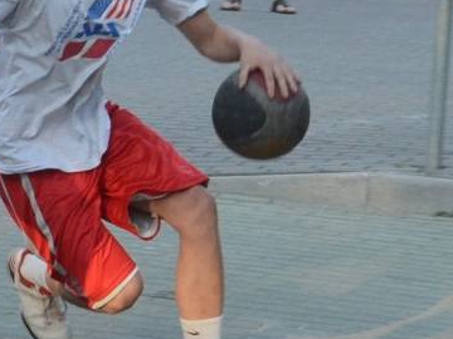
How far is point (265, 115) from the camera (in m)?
5.20
